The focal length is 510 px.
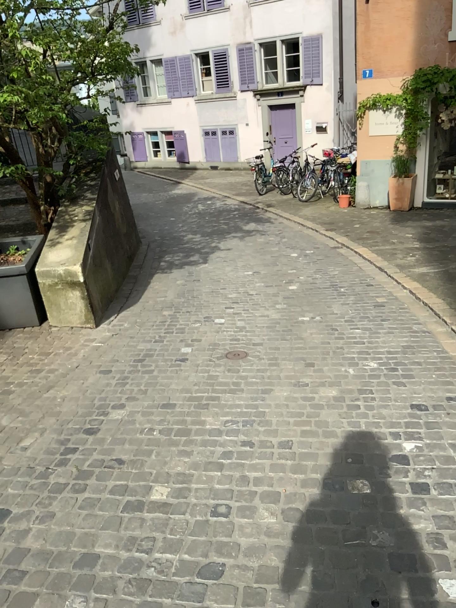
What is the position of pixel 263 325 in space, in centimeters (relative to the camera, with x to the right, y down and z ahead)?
(32, 24, 440)

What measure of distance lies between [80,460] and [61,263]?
7.38 feet

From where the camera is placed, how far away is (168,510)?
7.32ft

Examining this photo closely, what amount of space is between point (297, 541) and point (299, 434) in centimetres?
77

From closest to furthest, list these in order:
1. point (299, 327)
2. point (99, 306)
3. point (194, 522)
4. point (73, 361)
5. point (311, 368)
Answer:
point (194, 522) → point (311, 368) → point (73, 361) → point (299, 327) → point (99, 306)

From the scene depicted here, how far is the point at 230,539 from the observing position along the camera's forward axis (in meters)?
2.05

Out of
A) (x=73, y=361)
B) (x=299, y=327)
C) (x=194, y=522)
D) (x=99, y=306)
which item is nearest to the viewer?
(x=194, y=522)

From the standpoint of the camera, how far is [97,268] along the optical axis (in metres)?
4.83

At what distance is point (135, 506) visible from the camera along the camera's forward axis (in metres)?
2.28

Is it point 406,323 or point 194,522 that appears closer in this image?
point 194,522

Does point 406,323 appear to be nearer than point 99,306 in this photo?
Yes

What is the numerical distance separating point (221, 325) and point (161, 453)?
191 cm

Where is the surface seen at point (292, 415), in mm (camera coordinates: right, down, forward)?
(375, 680, 2922)

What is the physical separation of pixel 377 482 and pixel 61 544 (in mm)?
1388

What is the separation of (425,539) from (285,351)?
197cm

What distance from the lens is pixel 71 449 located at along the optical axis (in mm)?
2748

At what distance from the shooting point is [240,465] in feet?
8.22

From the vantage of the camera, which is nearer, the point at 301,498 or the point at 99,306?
the point at 301,498

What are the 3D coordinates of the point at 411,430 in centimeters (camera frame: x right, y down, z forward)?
(97, 70, 268)

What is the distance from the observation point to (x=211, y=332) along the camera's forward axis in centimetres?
430

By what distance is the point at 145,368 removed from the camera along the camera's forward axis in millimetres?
3693

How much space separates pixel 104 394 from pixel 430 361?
223cm

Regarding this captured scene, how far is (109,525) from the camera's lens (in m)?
2.17
